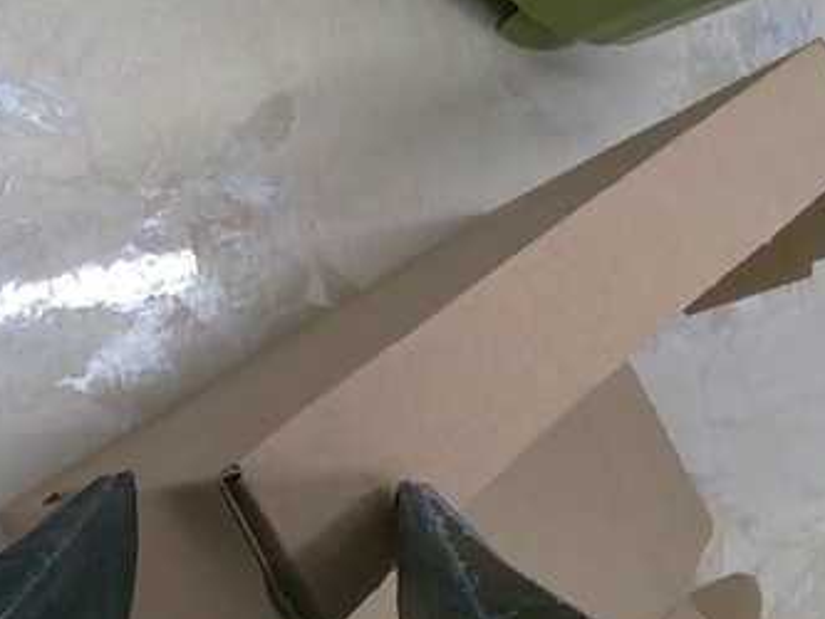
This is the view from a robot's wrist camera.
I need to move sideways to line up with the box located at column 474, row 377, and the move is 0.03 m to the right.
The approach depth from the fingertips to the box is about 0.02 m.
